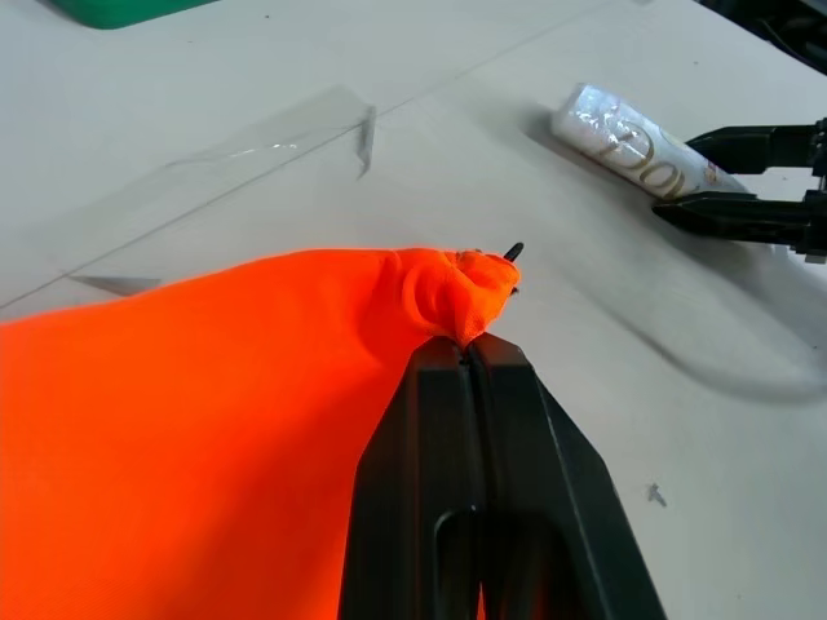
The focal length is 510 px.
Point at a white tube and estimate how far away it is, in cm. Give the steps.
Position in the image: (596, 122)
Opposite edges: (565, 103), (710, 190)
Apparent size = √((710 - 565)² + (190 - 103)²) = 169 px
Physical size ≈ 9.5 cm
Depth = focal length · physical size / apparent size = 510 · 9.5 / 169 = 28.7 cm
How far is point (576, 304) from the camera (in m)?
0.24
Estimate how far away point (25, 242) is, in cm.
18.3
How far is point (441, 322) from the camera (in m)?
0.10
